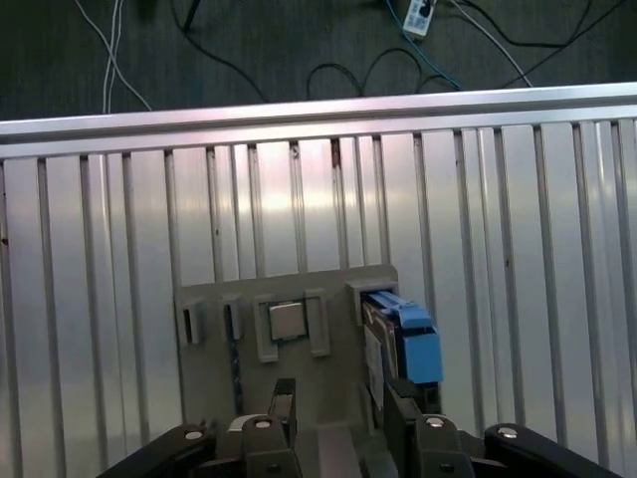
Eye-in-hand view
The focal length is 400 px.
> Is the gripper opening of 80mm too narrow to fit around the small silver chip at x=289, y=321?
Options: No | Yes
No
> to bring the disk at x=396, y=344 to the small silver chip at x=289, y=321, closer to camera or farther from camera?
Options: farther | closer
farther
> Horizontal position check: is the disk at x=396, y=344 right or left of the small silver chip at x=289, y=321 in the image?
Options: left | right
right
